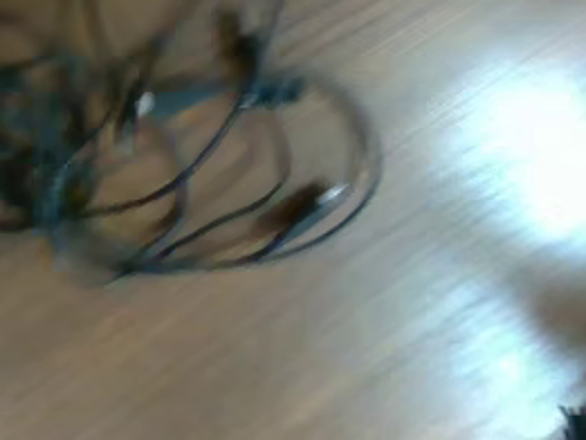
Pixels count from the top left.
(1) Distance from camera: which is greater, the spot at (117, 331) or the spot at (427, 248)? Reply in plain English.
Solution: The more distant is the spot at (427, 248).
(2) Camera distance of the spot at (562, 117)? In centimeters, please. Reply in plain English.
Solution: About 44.4 centimetres.
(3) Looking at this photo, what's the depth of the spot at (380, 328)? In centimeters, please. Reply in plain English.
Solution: About 42.5 centimetres.
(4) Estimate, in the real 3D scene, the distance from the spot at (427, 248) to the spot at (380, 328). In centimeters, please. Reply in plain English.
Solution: Around 5.4 centimetres.
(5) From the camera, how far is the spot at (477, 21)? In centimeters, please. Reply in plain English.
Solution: 41.0 centimetres from the camera.
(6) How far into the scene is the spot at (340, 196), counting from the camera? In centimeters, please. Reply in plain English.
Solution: Approximately 40.0 centimetres.
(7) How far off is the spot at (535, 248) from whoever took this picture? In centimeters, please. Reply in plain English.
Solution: Roughly 45.4 centimetres from the viewpoint.
